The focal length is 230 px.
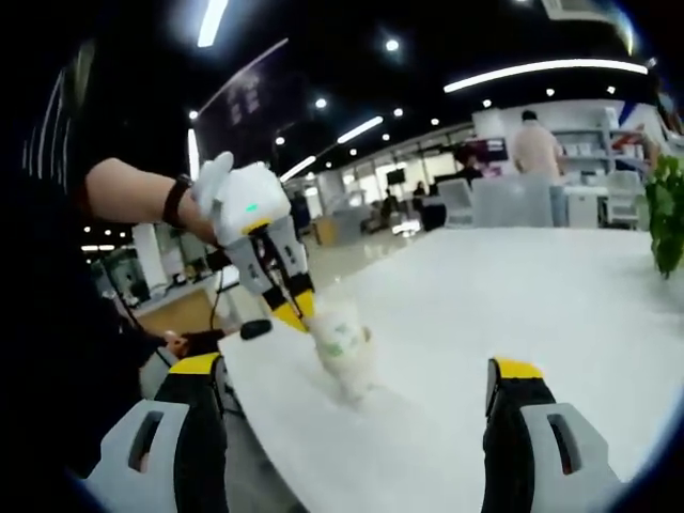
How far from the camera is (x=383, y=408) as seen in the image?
26.2cm

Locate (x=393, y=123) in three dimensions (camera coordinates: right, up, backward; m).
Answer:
(1.057, 3.573, -5.084)

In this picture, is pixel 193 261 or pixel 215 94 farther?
pixel 193 261

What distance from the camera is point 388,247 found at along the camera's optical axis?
176.83 inches

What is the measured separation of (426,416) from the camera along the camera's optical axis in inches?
8.98

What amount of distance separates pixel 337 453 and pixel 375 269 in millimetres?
684

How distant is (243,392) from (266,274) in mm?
278

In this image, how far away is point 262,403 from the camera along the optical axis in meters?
0.306

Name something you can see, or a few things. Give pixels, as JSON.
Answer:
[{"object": "person", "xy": [540, 144]}]

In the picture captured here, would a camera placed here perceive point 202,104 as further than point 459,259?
Yes

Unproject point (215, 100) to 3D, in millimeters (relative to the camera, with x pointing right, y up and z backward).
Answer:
(-546, 632, -606)

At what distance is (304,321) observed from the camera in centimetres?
24.5

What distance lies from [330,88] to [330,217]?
3.142 meters

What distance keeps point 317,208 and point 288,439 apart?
6.047m

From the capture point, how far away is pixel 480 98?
10.918 feet

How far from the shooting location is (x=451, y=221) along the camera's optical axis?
7.436ft

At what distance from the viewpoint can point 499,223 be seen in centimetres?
96.7

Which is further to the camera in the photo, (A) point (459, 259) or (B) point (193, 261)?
(B) point (193, 261)
